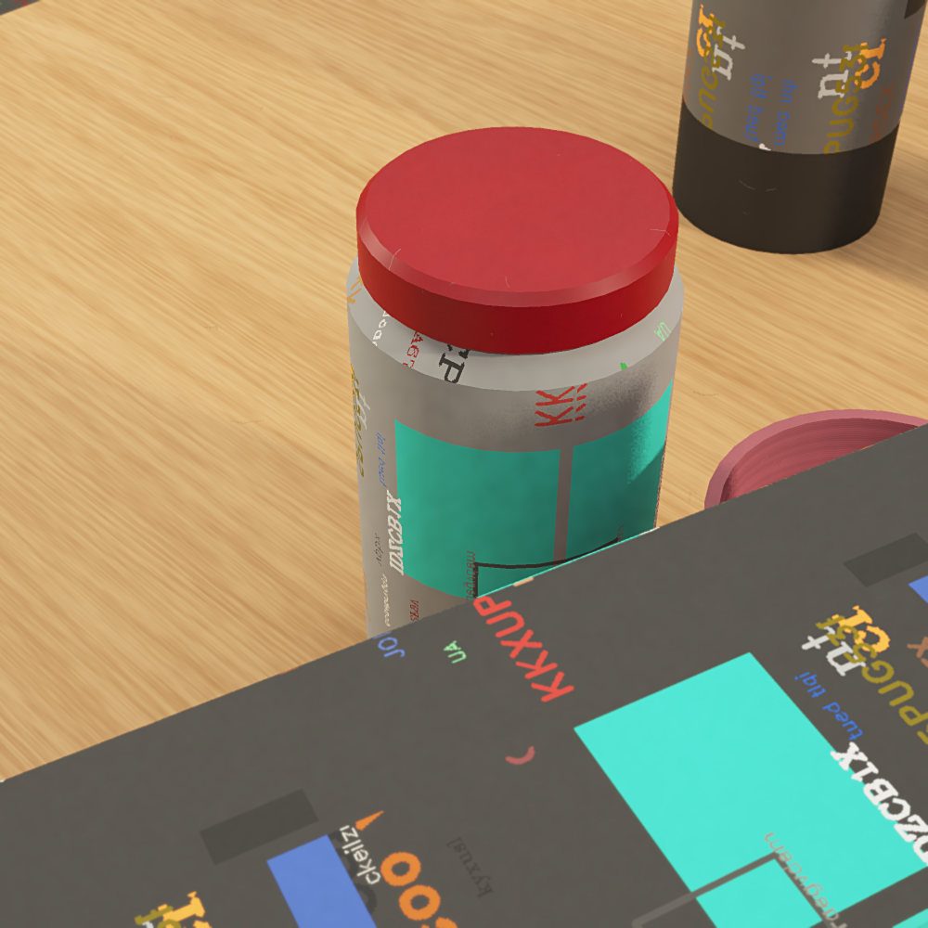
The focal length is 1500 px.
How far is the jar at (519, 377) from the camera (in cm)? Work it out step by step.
Actual span ≈ 6.9 cm
Endpoints: (351, 387), (675, 368)
Span in pixels = √((675 - 351)² + (387 - 368)²) = 325 px
Distance from the camera = focal length × actual span / span in pixels = 1500 × 6.9 / 325 = 31.8 cm
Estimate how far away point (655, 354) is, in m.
0.30
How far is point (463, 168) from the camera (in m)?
0.31
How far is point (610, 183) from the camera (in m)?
0.31
